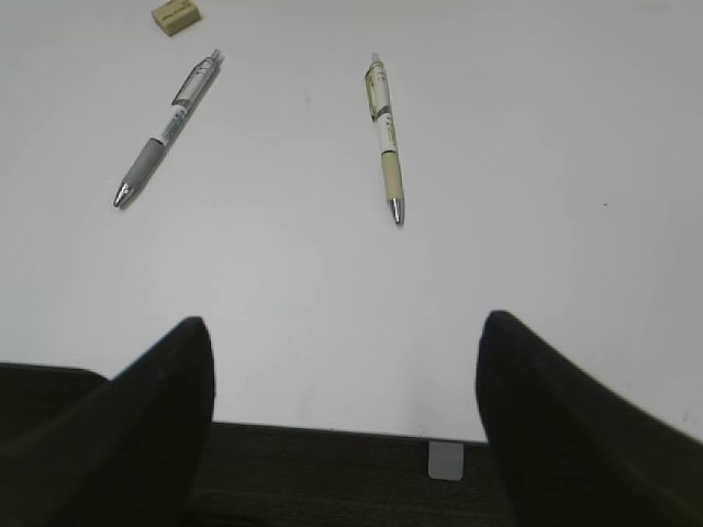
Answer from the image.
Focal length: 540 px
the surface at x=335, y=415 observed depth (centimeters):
31
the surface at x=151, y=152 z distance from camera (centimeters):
37
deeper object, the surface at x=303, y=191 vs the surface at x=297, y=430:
surface at x=303, y=191
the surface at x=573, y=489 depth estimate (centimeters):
8
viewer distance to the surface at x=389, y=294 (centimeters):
34
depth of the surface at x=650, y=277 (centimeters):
35
